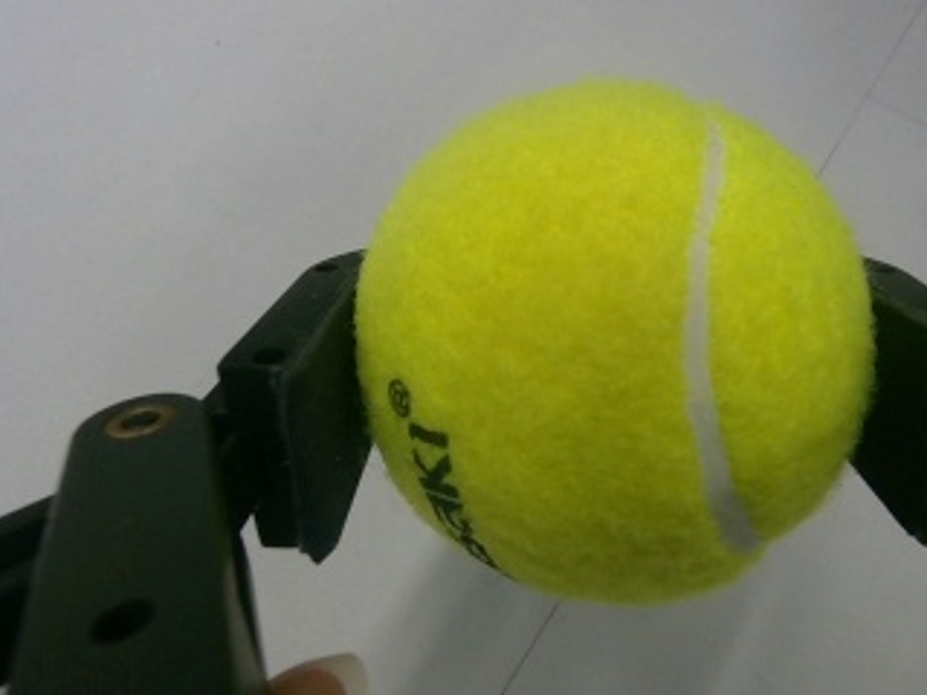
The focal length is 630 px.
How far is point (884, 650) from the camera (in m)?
0.15
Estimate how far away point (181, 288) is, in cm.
17.4
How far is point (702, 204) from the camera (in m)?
0.05
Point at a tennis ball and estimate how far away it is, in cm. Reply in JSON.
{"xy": [612, 311], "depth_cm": 5.1}
